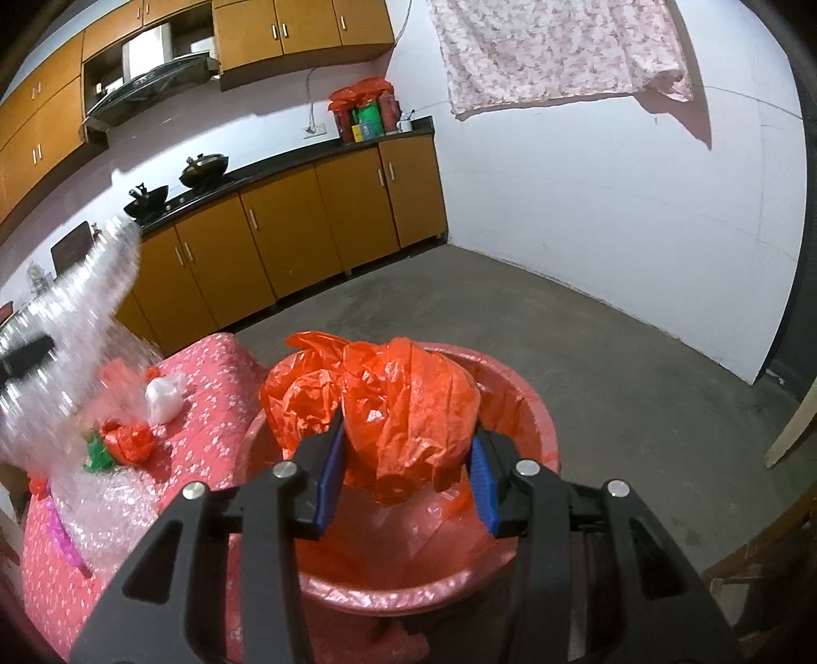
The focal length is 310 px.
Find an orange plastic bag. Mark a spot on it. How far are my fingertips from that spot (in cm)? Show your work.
Where the fingertips would meet: at (409, 419), depth ≈ 12.9 cm
Orange plastic bag: at (409, 404), depth ≈ 9.6 cm
Ahead = object depth - fingertip depth = 9.6 - 12.9 = -3.3 cm
Right of the fingertips ≈ 0.0 cm
Down from the fingertips ≈ -1.4 cm
Total distance = √(ahead² + right² + down²) = √((-3.3)² + 0.0² + (-1.4)²) = 3.6 cm
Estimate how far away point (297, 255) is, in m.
1.59
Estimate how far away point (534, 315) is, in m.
1.19
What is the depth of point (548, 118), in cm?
95.6
